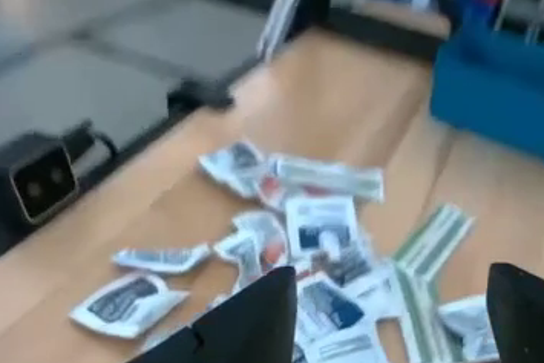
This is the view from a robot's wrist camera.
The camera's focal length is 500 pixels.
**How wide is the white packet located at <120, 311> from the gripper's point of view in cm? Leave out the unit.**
4.7

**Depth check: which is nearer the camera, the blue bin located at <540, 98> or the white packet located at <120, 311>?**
white packet

